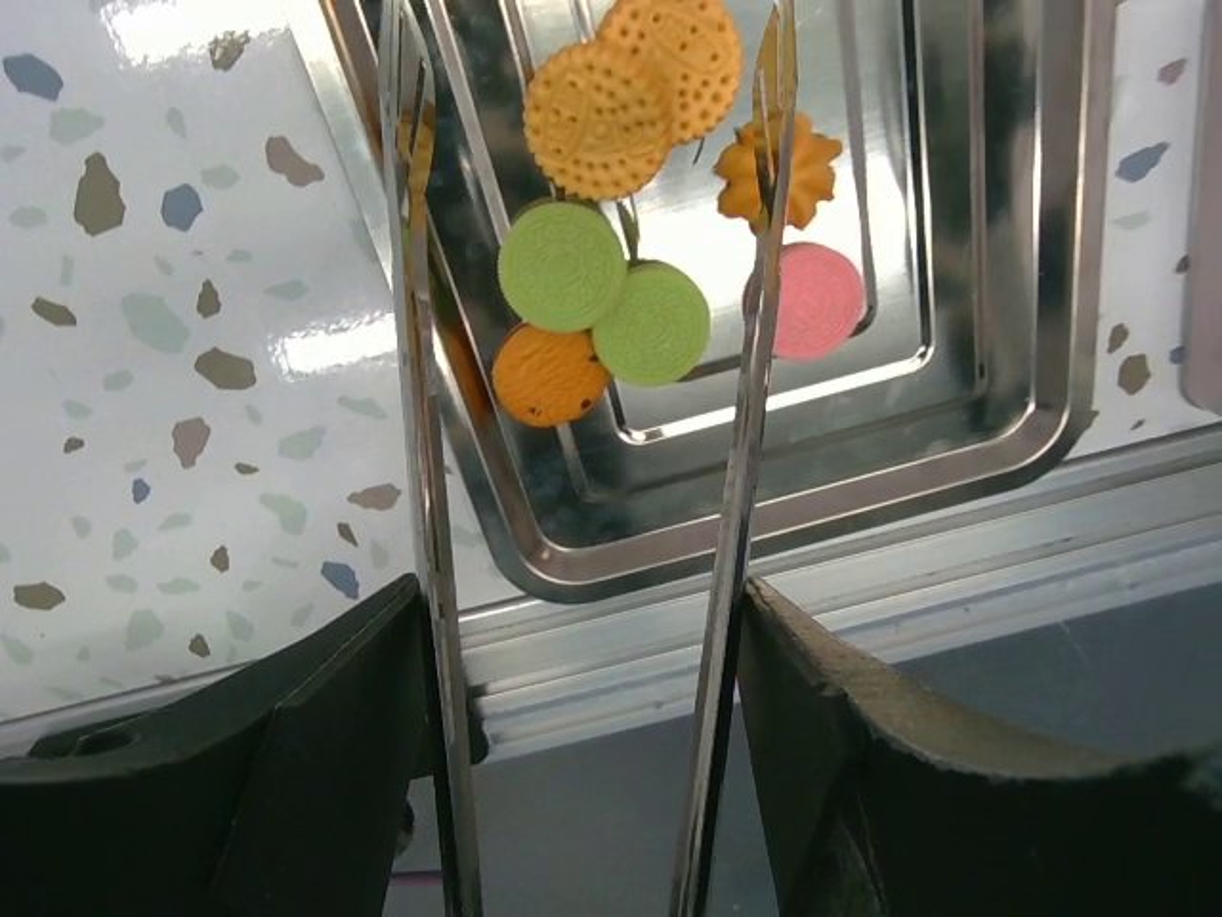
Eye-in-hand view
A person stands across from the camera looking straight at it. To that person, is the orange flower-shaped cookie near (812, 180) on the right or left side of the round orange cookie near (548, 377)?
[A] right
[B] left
B

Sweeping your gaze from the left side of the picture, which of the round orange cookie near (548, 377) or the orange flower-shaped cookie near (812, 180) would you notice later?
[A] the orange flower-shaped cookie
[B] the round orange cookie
A

